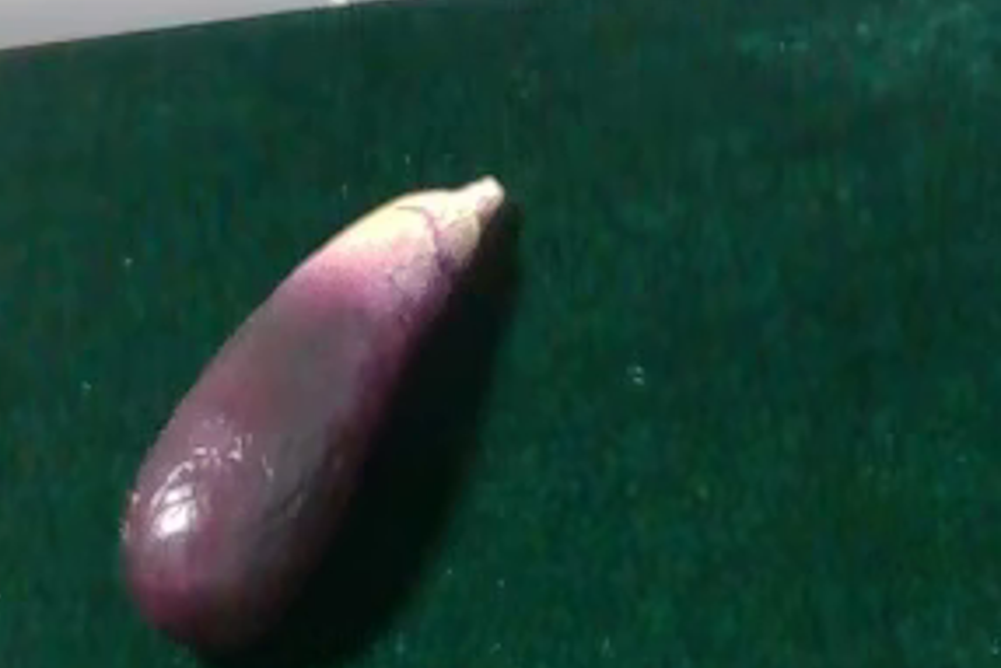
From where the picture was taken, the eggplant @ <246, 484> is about 0.474 m away.
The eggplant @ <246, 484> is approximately 0.040 m in width.
